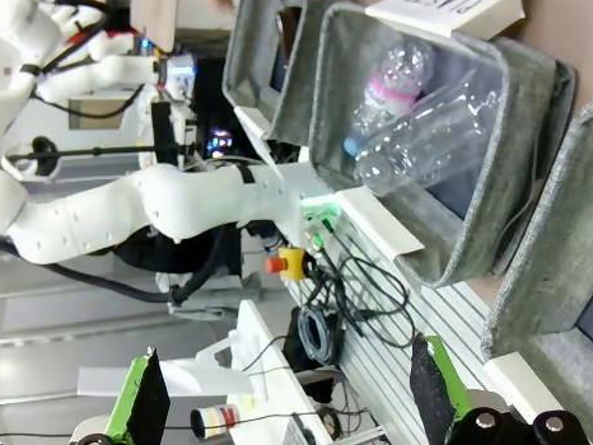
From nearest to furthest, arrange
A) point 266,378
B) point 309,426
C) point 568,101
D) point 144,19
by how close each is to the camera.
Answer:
point 568,101, point 309,426, point 266,378, point 144,19

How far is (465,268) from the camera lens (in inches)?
15.49

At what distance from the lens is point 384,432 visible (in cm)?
86.3

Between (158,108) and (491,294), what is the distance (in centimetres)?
171.7

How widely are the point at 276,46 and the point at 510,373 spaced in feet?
2.32

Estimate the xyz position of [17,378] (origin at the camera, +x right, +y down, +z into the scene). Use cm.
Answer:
(-192.7, 106.4, 268.0)

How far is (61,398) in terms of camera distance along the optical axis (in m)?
2.69

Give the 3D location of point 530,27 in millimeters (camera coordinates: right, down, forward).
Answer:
(222, -186, 376)

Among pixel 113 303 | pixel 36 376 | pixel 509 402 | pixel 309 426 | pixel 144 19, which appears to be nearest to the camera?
pixel 509 402

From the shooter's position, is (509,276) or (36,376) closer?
(509,276)

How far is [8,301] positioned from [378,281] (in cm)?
334.1

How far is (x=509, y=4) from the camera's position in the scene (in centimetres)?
35.2

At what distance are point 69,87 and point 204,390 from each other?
4.473 feet

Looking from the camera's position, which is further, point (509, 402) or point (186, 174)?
point (186, 174)

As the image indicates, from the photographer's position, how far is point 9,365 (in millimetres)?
2728

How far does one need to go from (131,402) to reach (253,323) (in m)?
1.07

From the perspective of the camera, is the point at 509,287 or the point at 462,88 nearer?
the point at 509,287

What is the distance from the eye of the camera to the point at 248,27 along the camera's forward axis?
2.634 feet

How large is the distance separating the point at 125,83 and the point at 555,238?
1.82 meters

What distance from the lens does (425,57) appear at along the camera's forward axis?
1.546 ft

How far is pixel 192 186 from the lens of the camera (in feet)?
2.68

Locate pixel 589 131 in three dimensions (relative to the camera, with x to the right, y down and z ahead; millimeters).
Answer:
(195, -62, 263)

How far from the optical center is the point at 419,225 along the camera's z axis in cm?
50.7
